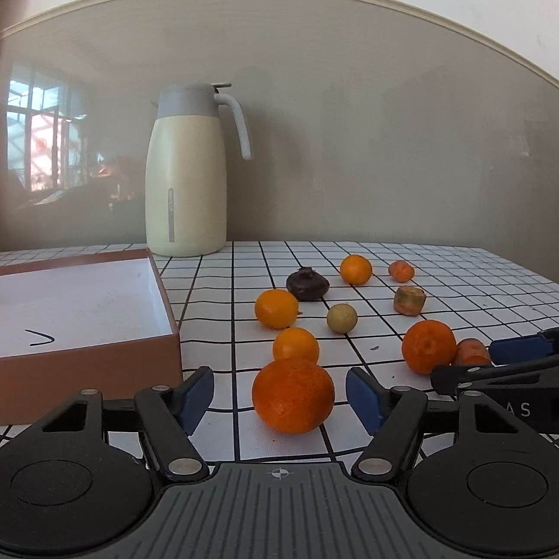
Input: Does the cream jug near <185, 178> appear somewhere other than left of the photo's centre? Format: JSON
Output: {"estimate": "no"}
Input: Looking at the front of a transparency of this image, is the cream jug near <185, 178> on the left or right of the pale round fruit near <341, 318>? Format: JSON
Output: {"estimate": "left"}
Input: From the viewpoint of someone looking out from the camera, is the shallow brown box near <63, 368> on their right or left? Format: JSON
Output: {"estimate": "left"}
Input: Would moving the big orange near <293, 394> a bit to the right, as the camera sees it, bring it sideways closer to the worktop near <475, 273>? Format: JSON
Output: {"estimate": "yes"}
